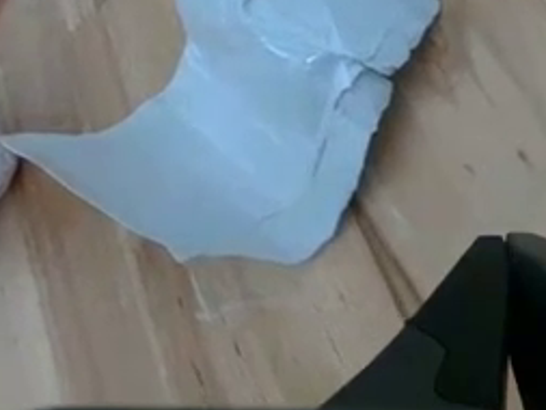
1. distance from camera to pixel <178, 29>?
It's roughly 20.9cm from the lens.
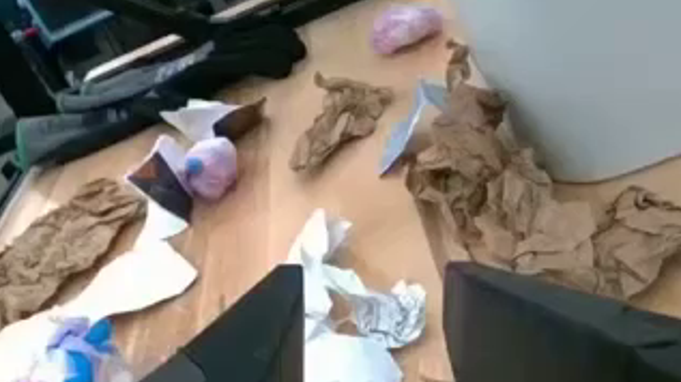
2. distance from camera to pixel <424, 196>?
It's roughly 37.9cm from the lens.
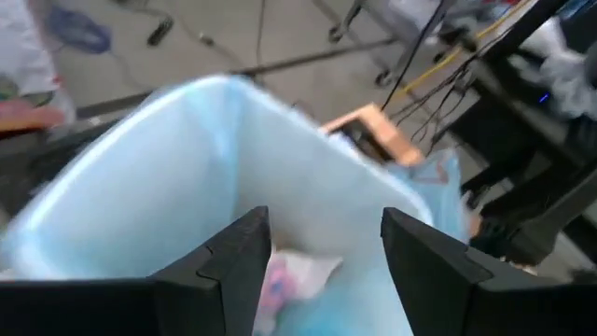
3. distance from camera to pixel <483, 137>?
It's roughly 206.5cm from the lens.
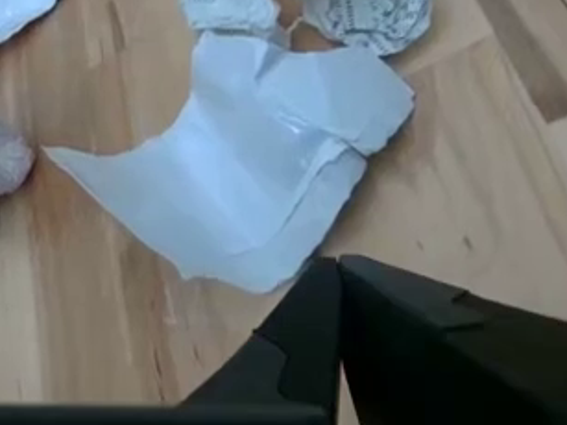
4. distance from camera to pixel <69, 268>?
It's roughly 20.9cm from the lens.
